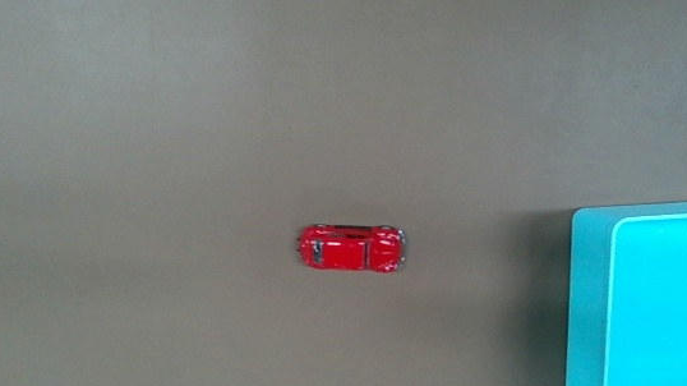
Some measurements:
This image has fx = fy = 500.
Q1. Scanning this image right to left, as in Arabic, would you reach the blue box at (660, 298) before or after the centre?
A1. before

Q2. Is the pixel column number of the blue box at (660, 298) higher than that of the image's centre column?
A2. yes

